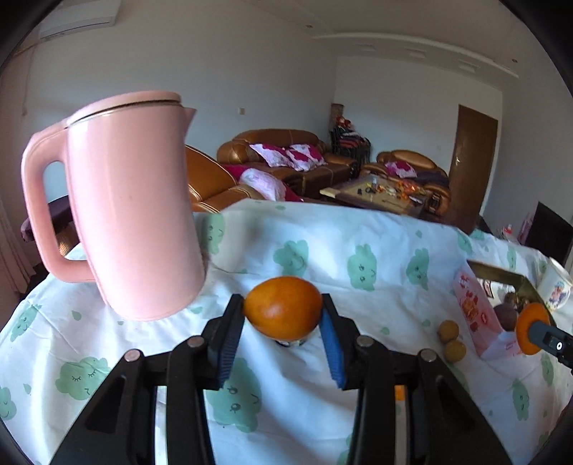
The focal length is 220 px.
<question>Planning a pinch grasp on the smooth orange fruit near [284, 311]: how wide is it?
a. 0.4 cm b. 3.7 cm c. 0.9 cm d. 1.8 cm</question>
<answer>b. 3.7 cm</answer>
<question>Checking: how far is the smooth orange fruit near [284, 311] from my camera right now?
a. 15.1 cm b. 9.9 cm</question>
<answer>b. 9.9 cm</answer>
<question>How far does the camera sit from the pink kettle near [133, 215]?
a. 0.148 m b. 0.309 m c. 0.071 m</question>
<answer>a. 0.148 m</answer>
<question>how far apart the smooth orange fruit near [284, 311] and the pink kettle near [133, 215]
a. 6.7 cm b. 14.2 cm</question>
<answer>b. 14.2 cm</answer>
